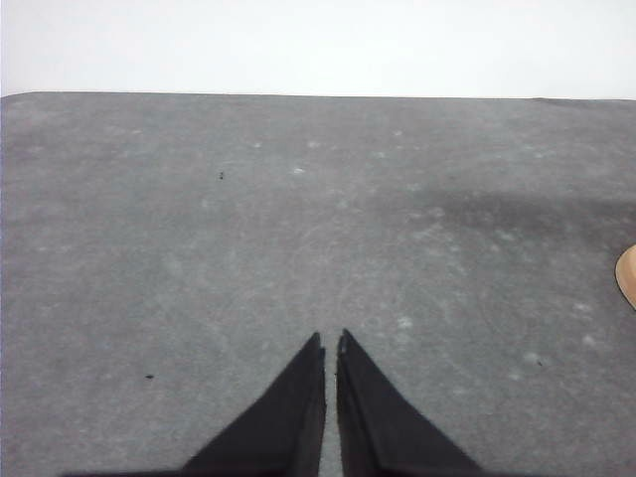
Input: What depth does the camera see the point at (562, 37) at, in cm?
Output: The point at (562, 37) sits about 67.8 cm away.
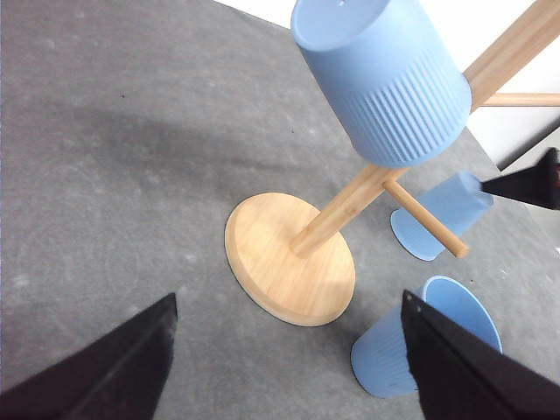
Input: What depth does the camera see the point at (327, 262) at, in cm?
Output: The point at (327, 262) sits about 41.8 cm away.
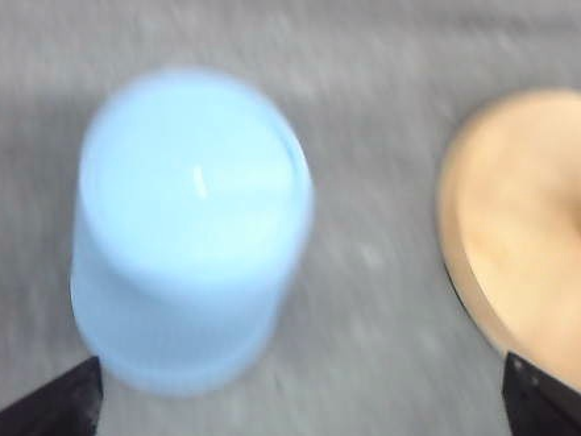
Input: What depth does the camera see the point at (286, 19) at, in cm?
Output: The point at (286, 19) sits about 31.3 cm away.
